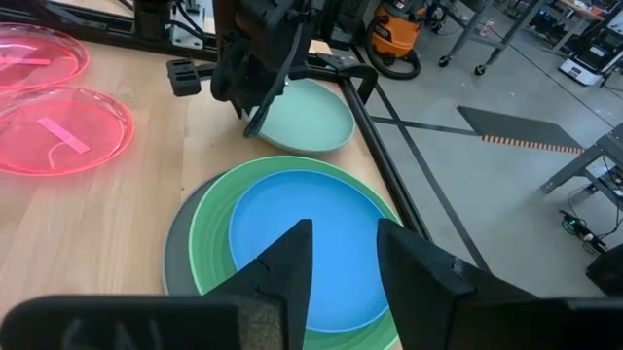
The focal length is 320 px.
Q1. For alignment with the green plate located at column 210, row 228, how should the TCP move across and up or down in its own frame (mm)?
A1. Move the gripper 112 millimetres to the left and 104 millimetres down.

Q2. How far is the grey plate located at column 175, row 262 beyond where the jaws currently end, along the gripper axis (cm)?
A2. 15.1 centimetres ahead.

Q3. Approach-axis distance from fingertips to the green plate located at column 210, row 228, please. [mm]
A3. Something like 180 millimetres.

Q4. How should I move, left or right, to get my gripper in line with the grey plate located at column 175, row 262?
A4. I'm going with left.

